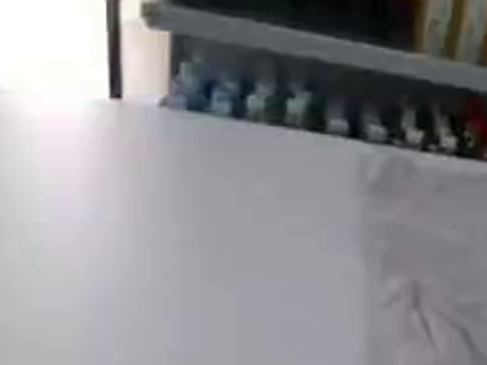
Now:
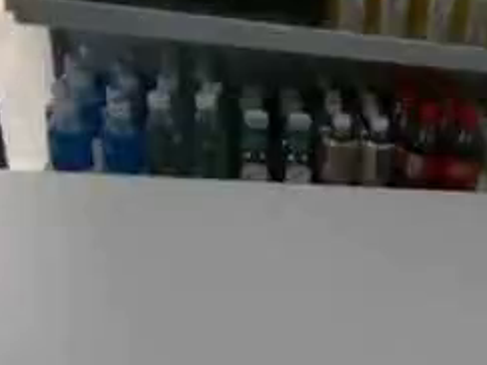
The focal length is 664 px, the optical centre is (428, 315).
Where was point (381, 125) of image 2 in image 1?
[449, 142]
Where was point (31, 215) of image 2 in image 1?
[159, 135]
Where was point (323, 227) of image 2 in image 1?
[377, 172]
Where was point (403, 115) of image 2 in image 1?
[472, 138]
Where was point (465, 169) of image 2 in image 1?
out of view
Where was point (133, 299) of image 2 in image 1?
[228, 192]
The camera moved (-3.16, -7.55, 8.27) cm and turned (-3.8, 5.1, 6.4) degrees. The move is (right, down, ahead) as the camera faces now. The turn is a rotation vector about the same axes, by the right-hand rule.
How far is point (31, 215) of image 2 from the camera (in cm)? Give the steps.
Match in image 1: (159, 135)
Lens distortion: too large to triangulate
Depth: about 33.4 cm
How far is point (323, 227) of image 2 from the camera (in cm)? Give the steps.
Match in image 1: (377, 172)
Lens distortion: small
With the camera's turn undone = (377, 172) rotated by (3.8, -5.1, -6.4) degrees = (297, 133)
Disparity in y = 133 - 227 = -94 px
Pixels from centre = 133 - 315 = -182 px
Depth = (focal length * move down - pixels from centre * move ahead) / disparity = (664 * (-7.55) - (-182) * 8.27) / (-94) = (-5013.2 - (-1505.14)) / (-94) = -3508.06 / (-94) = 37.3 cm
